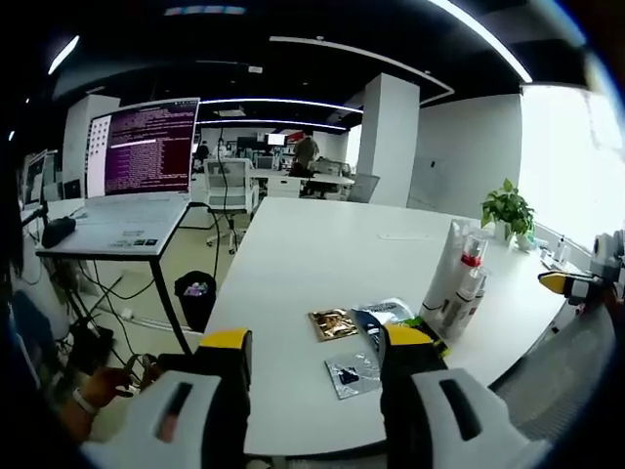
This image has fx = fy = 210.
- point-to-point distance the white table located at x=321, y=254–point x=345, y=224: 30cm.
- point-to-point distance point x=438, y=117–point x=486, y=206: 325cm.
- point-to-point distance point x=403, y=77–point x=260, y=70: 375cm.
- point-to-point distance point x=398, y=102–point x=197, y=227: 356cm.
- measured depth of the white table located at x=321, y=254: 54cm.
